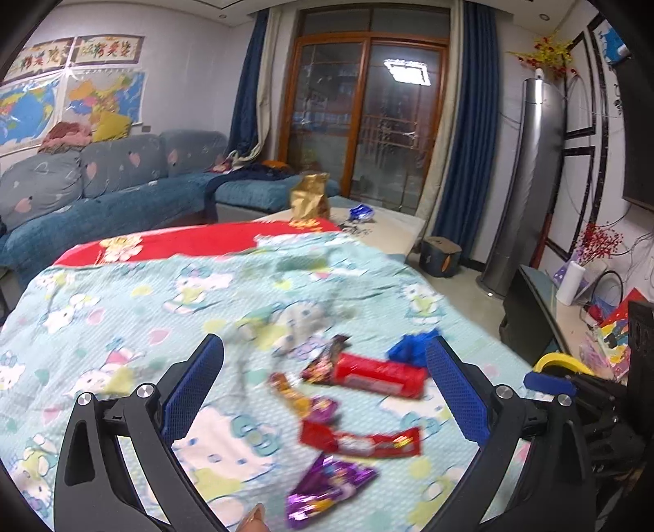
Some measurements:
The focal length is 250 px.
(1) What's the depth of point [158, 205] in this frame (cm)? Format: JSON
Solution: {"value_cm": 151.4}
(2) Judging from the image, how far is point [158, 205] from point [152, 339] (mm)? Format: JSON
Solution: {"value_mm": 1724}
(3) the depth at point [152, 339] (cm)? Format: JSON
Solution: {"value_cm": 24.1}
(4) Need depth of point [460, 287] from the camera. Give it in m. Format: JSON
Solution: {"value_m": 1.707}
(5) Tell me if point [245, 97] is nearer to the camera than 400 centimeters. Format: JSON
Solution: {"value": true}
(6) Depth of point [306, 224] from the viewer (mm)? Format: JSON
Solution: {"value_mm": 695}
